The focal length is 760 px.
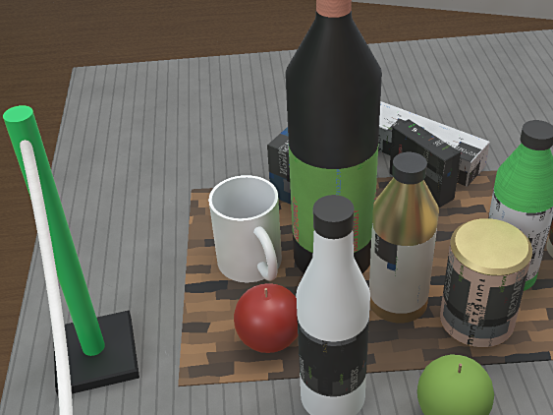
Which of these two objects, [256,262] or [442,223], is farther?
[442,223]

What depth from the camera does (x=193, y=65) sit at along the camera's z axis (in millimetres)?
1167

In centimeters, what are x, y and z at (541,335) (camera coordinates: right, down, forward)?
(26.2, 12.7, 74.6)

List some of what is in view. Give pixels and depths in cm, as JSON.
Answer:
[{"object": "mug", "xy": [247, 234], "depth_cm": 77.3}, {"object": "bottle", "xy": [403, 242], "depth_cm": 69.3}]

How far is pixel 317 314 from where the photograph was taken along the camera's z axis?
596 millimetres

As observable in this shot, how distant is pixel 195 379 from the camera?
0.729 meters

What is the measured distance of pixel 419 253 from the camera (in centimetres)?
70.5

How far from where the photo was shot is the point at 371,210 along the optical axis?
2.543 ft

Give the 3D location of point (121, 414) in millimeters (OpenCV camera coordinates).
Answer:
(-142, 190, 707)

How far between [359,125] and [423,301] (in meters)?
0.198

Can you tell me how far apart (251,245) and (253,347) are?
111 mm

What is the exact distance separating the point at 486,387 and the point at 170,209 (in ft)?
1.433

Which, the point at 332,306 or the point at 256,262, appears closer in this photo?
the point at 332,306

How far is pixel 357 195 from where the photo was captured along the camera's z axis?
739mm

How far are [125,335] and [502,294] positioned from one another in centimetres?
36.4

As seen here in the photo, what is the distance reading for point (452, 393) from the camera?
0.638 m

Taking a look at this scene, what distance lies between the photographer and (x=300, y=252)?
810 mm
